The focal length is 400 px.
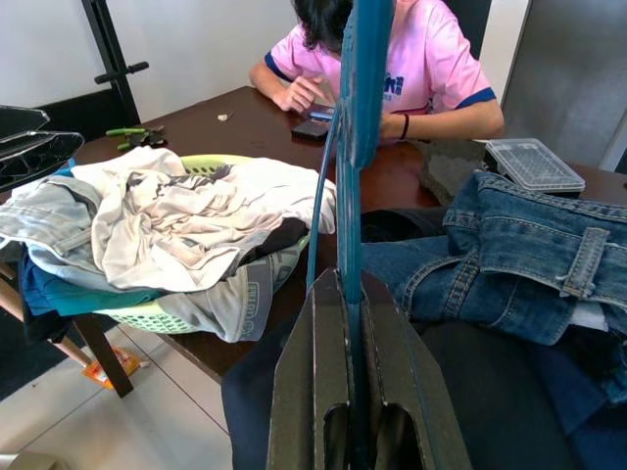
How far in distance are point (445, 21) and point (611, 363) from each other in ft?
2.584

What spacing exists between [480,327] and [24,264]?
0.430 metres

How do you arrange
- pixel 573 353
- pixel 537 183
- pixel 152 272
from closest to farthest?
pixel 573 353
pixel 152 272
pixel 537 183

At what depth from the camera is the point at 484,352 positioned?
1.008ft

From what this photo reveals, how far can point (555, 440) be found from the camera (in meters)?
0.263

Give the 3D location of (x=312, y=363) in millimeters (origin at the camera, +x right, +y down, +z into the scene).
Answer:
(0, 26, 73)

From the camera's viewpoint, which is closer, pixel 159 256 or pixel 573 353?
pixel 573 353

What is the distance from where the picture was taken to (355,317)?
87 millimetres

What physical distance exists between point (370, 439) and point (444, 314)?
289 millimetres

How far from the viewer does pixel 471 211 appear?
1.277ft

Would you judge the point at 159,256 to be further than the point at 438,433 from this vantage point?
Yes

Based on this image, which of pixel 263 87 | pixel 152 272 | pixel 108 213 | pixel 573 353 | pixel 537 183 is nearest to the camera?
pixel 573 353

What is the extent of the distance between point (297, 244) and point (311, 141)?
1.561 ft

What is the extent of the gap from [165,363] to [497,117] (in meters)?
1.129

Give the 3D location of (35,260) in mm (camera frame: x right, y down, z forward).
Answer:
(-260, 34, 376)

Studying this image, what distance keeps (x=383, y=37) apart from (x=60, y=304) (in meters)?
0.383

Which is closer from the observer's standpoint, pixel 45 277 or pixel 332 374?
pixel 332 374

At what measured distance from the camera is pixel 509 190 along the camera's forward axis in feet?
1.060

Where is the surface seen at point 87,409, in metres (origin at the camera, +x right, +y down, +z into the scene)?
(-0.622, 0.518, 1.104)

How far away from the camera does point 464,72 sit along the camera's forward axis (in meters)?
0.845

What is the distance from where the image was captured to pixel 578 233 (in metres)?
0.290

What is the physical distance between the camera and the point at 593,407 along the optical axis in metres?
0.270

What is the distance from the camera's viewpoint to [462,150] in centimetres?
73.4
